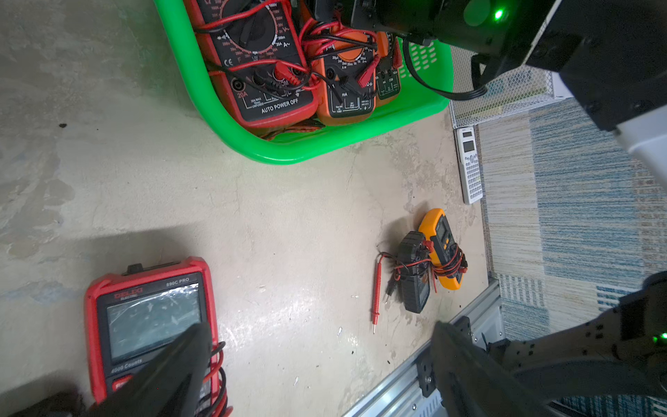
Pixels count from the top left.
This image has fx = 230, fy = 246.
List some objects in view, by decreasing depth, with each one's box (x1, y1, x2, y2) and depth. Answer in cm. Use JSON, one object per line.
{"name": "white remote control", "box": [456, 127, 483, 204], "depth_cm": 55.5}
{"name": "blue white patchwork rug", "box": [478, 99, 667, 417], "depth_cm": 51.8}
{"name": "orange digital multimeter", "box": [419, 208, 468, 291], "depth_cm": 42.3}
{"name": "black digital multimeter", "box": [397, 231, 430, 313], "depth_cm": 36.3}
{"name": "green plastic basket", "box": [155, 0, 453, 164], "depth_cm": 34.5}
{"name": "red digital multimeter", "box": [184, 0, 318, 136], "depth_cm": 19.2}
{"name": "red digital multimeter", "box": [85, 257, 218, 403], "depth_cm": 16.7}

